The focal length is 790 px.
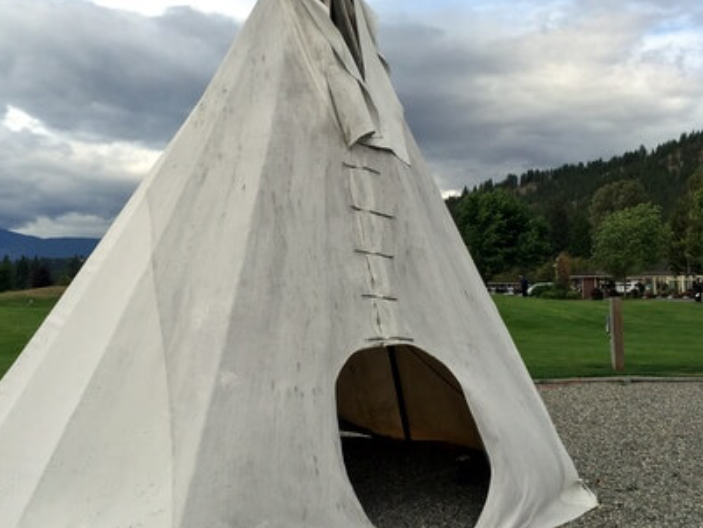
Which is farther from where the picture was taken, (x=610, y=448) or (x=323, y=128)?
(x=610, y=448)

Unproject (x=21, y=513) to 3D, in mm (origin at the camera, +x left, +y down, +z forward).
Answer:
(2303, 1740, 5618)

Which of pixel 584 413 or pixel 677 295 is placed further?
pixel 677 295

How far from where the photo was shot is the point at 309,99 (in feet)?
22.0

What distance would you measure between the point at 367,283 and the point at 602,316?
93.9ft

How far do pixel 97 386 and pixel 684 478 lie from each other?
234 inches

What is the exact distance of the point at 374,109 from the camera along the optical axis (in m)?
6.85

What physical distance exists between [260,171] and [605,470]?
16.6 ft

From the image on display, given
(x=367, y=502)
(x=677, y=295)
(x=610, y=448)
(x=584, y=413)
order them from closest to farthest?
(x=367, y=502)
(x=610, y=448)
(x=584, y=413)
(x=677, y=295)

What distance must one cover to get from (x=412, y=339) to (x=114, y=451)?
2.30 meters

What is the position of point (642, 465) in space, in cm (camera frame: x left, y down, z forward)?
(-323, 224, 868)

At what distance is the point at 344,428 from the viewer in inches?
413

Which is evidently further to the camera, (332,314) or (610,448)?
(610,448)

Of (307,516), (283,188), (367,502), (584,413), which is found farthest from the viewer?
(584,413)

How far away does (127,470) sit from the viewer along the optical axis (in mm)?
5327

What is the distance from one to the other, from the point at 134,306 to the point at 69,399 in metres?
0.83

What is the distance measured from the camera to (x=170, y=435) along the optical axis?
5.34 metres

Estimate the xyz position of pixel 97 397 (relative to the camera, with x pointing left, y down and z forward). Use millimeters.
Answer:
(1826, 957, 5754)

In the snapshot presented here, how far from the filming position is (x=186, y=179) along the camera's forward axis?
650 centimetres

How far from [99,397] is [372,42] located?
4.21 meters

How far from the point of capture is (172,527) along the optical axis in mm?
5002

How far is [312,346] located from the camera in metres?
5.81

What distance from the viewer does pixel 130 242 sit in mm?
6538
